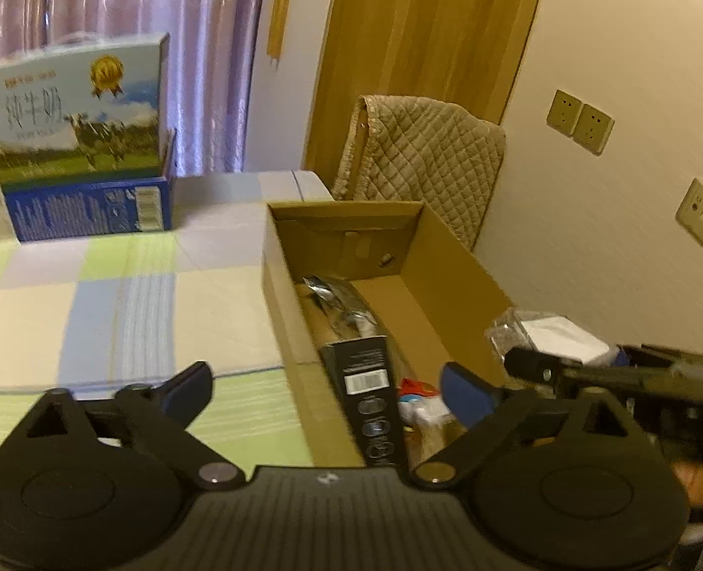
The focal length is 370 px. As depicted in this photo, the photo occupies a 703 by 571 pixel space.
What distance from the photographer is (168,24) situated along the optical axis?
3.272ft

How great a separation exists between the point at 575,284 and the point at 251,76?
1318mm

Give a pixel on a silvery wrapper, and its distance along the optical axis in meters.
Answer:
(343, 303), 0.413 meters

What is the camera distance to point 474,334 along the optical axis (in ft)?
1.372

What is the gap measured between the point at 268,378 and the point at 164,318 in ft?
0.496

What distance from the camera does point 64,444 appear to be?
0.177ft

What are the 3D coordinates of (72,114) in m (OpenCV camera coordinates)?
(-0.362, -0.224, 0.345)

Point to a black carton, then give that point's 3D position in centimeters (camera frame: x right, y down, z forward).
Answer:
(372,393), at (1.5, 7.3, 24.6)

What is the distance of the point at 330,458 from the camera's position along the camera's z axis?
0.262 m

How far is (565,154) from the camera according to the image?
2.286 ft

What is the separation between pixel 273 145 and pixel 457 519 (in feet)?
3.427

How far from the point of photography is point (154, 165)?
17.76 inches

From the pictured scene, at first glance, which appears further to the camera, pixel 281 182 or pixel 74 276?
pixel 281 182

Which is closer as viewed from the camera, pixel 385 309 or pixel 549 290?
pixel 385 309

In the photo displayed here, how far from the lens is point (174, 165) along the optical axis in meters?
0.584

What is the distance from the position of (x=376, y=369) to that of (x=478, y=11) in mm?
799

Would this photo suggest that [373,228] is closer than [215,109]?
Yes

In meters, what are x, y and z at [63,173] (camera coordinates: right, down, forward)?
(-0.405, -0.157, 0.393)

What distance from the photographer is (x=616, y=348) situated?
0.206 meters
